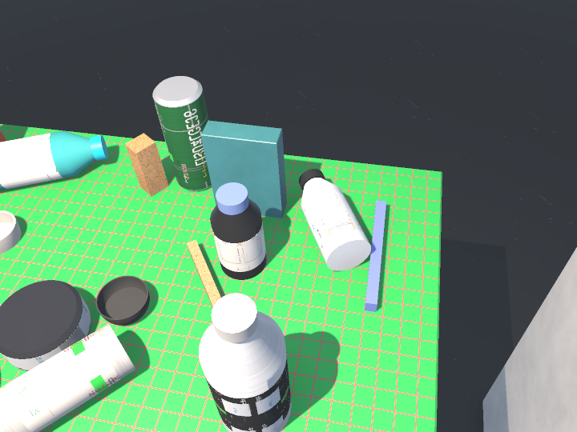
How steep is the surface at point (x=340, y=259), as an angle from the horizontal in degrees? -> 90 deg
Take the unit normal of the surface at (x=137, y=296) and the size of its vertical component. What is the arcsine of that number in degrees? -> 90 deg
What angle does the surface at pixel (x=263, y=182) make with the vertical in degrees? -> 0 deg
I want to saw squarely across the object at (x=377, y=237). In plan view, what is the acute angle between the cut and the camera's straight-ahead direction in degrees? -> 79 deg
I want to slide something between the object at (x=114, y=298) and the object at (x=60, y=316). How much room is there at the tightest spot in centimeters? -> 1.0 cm
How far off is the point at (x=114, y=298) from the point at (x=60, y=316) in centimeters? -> 5.9 cm
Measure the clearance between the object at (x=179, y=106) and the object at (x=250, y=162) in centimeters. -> 1.9 cm
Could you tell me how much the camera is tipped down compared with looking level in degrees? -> 49 deg
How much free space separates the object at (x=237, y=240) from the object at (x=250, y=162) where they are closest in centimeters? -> 4.1 cm
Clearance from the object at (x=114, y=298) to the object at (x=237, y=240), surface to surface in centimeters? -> 7.8 cm
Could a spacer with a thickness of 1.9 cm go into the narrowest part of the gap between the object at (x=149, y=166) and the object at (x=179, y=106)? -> no
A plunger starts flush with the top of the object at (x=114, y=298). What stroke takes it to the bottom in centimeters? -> 1.6 cm
